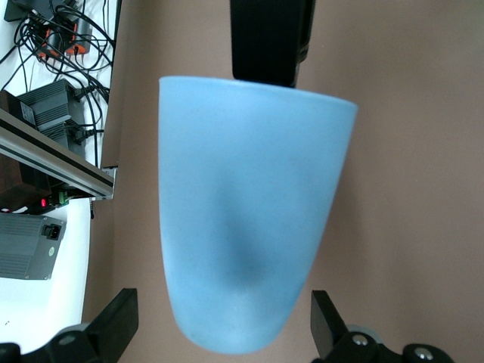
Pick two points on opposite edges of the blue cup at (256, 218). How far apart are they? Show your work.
Actual size ≈ 7.2 cm
Endpoints: (159, 210), (324, 225)
Apparent size = √((324 - 159)² + (225 - 210)²) = 166 px
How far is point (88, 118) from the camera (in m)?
0.679
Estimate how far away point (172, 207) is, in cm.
12.1
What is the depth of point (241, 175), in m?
0.103
